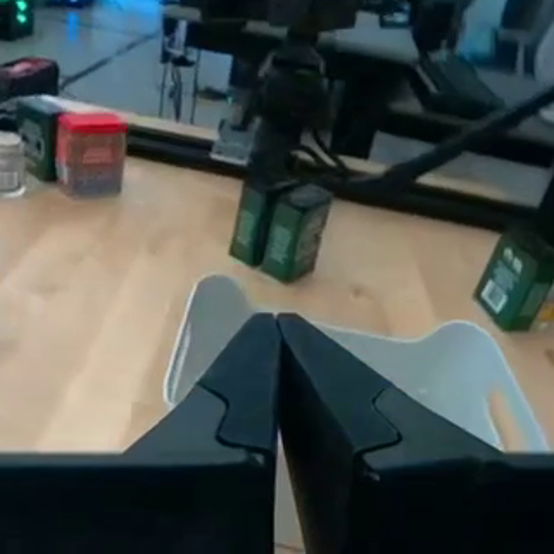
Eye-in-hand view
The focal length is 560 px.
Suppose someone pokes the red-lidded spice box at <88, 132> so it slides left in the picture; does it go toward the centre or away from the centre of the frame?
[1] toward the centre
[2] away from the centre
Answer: 2
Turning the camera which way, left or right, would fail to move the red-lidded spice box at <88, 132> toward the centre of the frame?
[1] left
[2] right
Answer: 2
